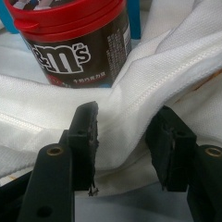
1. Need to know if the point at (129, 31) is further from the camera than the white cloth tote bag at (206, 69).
yep
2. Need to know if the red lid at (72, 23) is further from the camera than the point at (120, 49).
nope
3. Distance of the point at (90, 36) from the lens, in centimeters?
Roughly 9.7cm.
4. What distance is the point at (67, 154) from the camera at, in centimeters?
Close to 6.1cm.
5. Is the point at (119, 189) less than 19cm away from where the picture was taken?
yep
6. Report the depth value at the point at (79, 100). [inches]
Its depth is about 4.6in.
